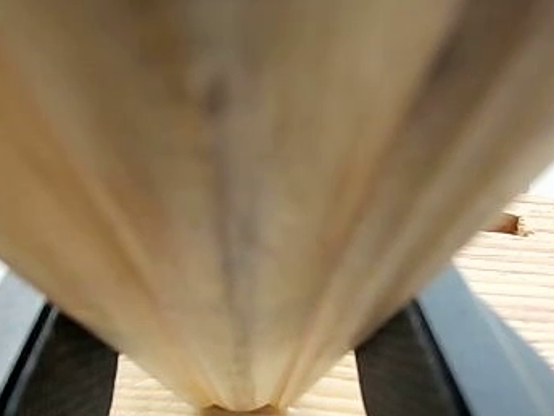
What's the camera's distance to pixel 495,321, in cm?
Around 6.7 cm.

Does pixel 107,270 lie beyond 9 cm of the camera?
no

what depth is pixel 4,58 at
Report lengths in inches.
The depth is 1.5 in.

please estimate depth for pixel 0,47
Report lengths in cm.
Looks like 3.7 cm.

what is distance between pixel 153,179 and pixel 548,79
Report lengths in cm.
Straight line: 3.7 cm.

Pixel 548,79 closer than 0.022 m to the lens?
no

